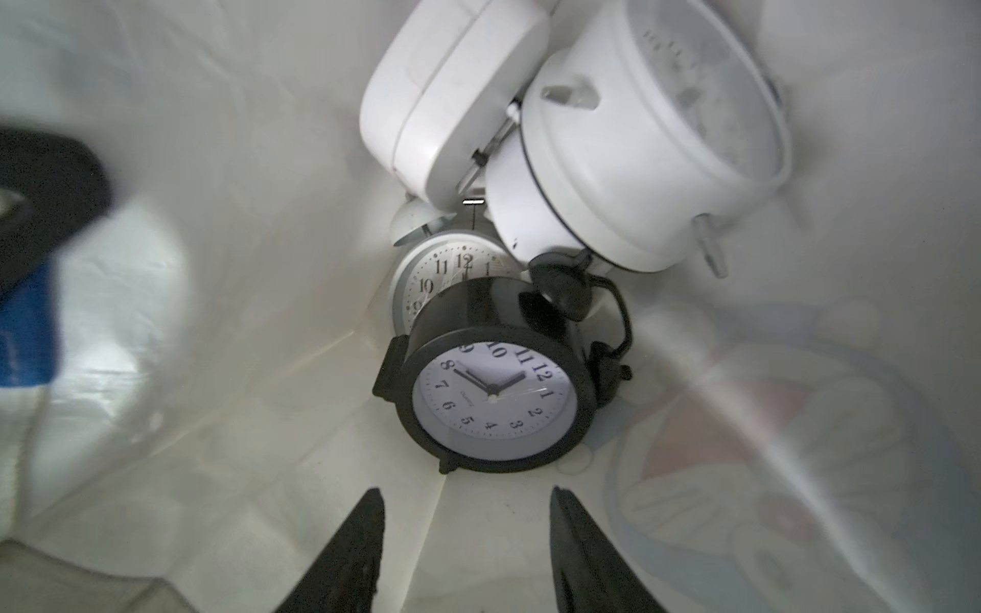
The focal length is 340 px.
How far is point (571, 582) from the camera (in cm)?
7.7
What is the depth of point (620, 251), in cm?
14.2
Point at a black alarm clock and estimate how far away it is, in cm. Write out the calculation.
Pixel: (495, 384)
Endpoints: (450, 286), (581, 440)
Apparent span = √((581 - 450)² + (440 - 286)²) = 202 px
Actual span ≈ 10.3 cm
Distance from the camera = focal length · actual span / apparent span = 340 · 10.3 / 202 = 17.3 cm
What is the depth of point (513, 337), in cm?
16.0
